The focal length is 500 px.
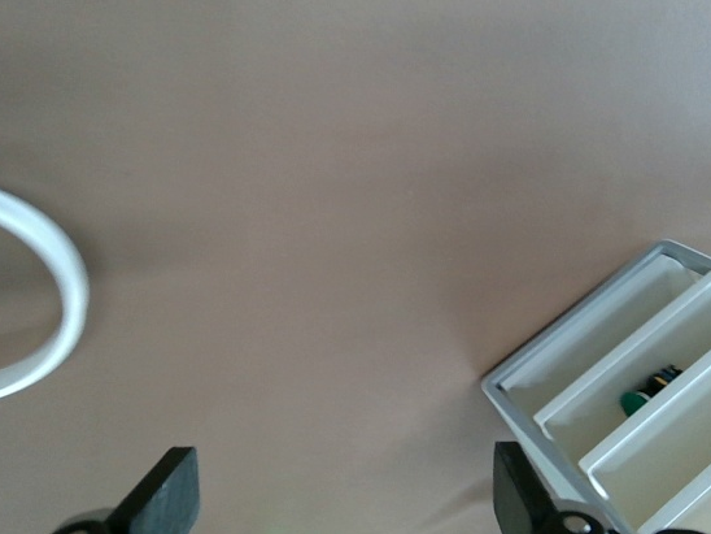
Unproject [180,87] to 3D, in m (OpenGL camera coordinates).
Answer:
(-0.115, 0.118, -0.335)

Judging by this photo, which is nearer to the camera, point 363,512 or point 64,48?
point 64,48

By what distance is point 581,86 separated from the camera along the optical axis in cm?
44.0

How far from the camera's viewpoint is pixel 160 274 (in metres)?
0.39

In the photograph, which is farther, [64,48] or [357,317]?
[357,317]

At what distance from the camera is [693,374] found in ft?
1.46

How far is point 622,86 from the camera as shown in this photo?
1.494 feet

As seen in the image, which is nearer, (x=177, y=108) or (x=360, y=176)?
(x=177, y=108)

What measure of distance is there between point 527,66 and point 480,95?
0.05 metres

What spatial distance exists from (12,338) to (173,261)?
4.90 inches

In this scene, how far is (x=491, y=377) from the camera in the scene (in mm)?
568

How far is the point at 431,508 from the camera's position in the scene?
2.206ft

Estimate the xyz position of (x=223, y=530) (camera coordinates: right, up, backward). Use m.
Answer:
(-0.142, -0.286, -0.550)

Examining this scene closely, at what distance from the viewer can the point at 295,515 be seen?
0.58 metres

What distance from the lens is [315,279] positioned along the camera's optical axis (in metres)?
0.44

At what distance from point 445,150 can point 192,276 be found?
232mm

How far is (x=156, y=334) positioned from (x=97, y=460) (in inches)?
5.45

